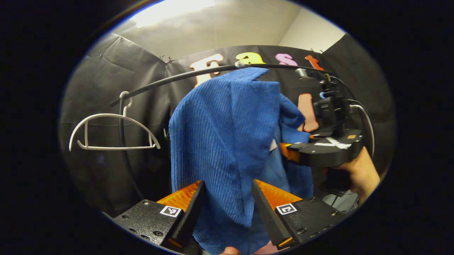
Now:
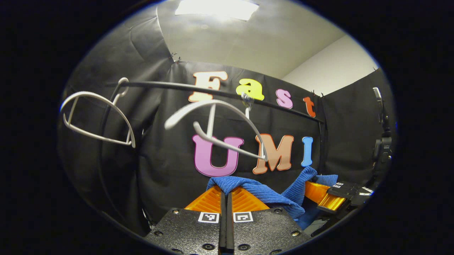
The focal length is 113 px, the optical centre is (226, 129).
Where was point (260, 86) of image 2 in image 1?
[259, 56]
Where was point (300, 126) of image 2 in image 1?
[313, 82]
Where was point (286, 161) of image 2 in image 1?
[311, 120]
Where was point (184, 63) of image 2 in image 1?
[176, 60]
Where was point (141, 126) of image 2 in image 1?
[161, 128]
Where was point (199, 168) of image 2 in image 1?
hidden
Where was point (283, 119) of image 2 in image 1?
[294, 79]
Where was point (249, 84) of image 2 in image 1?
[246, 57]
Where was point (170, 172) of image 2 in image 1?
hidden
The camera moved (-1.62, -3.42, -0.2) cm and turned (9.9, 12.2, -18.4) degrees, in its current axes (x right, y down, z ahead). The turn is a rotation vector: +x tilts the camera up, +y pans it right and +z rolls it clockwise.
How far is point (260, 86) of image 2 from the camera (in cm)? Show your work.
In image 1: (259, 56)
Lens distortion: too large to triangulate
Estimated depth ≈ 82.4 cm
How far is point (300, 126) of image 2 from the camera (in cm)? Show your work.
In image 1: (313, 82)
Lens distortion: too large to triangulate
Estimated depth ≈ 82.2 cm
